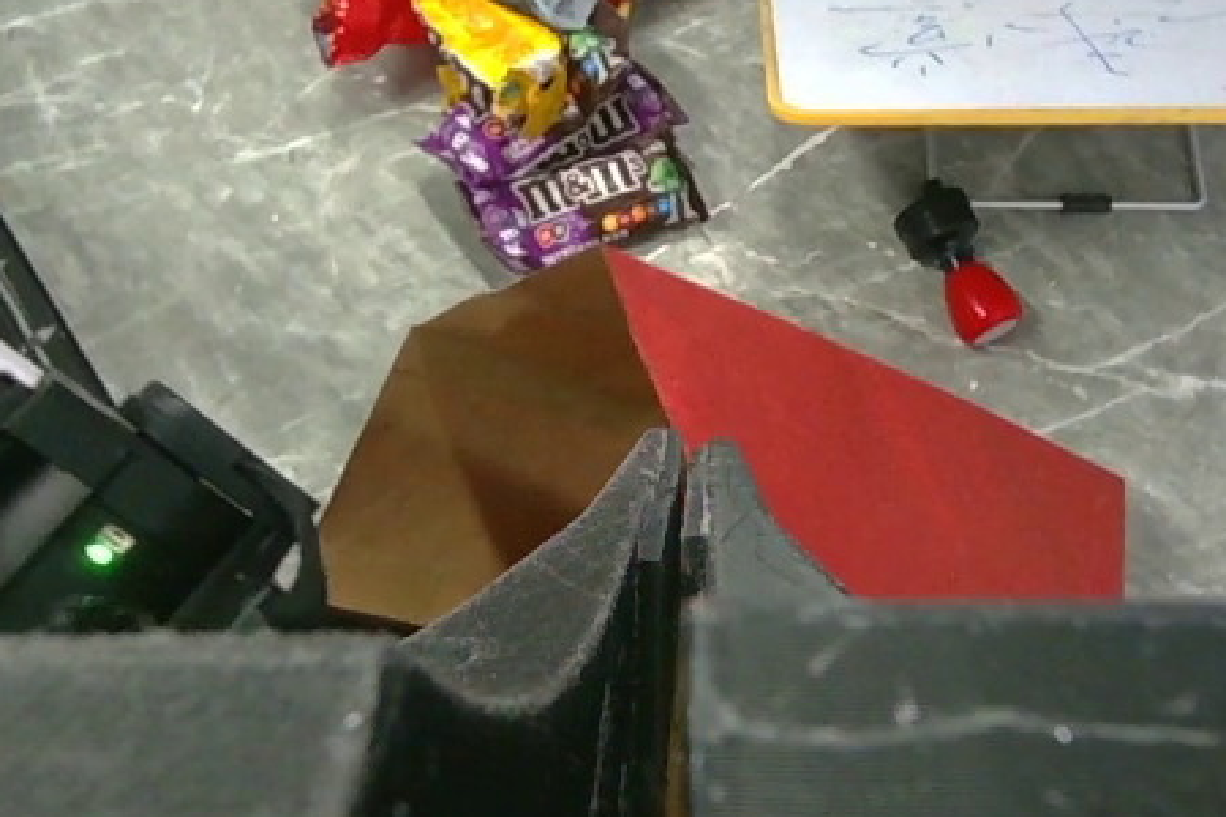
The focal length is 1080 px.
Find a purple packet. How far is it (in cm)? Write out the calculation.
Position in the image: (633, 194)
Edges: (479, 231), (694, 178)
Size in pixels = √((694 − 479)² + (231 − 178)²) = 221 px
Physical size ≈ 11.6 cm
Depth = focal length × physical size / size in pixels = 1080 × 11.6 / 221 = 56.7 cm
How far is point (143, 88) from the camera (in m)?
0.618
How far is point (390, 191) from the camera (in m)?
0.590
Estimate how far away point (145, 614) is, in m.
0.256
